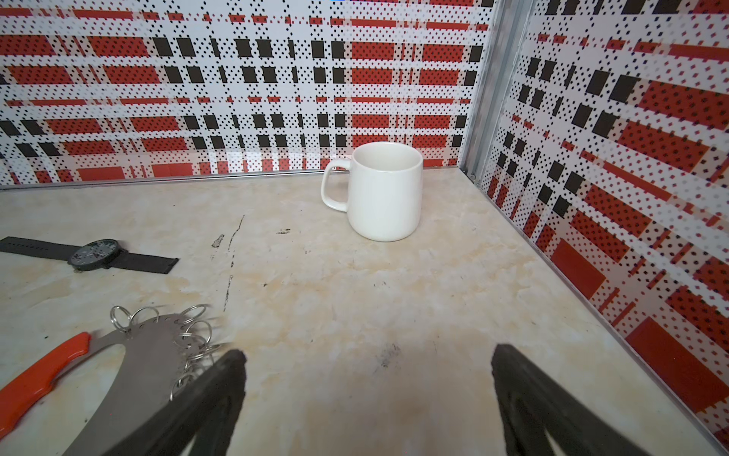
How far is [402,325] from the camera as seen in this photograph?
0.744ft

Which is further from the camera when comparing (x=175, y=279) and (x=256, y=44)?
(x=256, y=44)

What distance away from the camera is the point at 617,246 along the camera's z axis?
0.28 meters

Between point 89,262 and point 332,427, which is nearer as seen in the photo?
point 332,427

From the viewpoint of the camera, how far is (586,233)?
1.014ft

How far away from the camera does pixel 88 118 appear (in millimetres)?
400

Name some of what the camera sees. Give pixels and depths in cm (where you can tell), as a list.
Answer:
- black wristwatch (95, 255): 27.2 cm
- white mug (384, 193): 27.0 cm
- keyring (188, 341)

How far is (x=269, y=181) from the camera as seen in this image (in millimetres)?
413

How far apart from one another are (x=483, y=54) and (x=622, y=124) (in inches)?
9.38

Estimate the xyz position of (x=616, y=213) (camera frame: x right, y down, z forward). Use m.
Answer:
(0.267, -0.009, 0.275)

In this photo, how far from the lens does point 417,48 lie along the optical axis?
0.41 metres

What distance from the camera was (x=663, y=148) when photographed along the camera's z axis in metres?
0.23

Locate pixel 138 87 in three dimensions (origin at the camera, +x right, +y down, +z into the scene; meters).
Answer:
(-0.353, -0.193, 0.388)

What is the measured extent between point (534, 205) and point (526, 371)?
1.227 ft

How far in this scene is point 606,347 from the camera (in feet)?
0.71

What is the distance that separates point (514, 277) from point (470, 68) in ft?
1.10

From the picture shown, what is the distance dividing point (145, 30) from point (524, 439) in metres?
0.55

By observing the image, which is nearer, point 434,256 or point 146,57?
point 434,256
